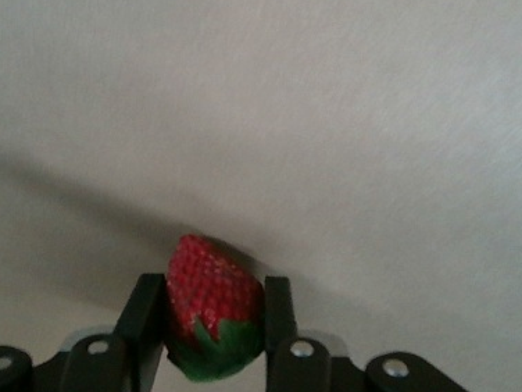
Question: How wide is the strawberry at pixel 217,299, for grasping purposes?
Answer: It measures about 2.5 centimeters.

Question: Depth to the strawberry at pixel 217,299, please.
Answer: Estimated at 14.3 centimeters.

